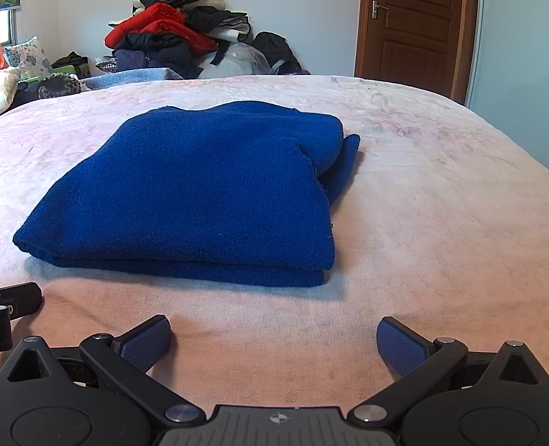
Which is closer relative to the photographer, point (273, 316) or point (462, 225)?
point (273, 316)

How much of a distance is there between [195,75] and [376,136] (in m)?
1.737

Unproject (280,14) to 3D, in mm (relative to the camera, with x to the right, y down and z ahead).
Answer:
(40, -1565, 2018)

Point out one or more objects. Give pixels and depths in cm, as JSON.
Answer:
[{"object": "blue sweater", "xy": [212, 197], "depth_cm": 17.7}, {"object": "pink bedspread", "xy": [453, 224], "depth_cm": 21.2}]

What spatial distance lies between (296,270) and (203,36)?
79.77 inches

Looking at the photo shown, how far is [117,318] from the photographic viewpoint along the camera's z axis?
144 millimetres

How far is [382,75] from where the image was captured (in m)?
2.165

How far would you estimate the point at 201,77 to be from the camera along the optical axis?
5.917ft

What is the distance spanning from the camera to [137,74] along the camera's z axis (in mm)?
944

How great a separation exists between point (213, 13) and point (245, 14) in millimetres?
361

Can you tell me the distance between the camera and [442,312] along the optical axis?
0.477 feet

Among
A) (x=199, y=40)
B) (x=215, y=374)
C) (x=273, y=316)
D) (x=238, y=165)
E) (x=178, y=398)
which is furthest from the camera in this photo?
(x=199, y=40)

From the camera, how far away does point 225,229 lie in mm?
161

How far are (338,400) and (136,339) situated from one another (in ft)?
0.266

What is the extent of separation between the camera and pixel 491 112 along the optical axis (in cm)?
97.6

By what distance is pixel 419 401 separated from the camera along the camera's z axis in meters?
0.058

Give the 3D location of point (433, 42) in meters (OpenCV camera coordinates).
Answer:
(1.212, -1.415, 1.954)

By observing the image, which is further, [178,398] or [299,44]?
[299,44]
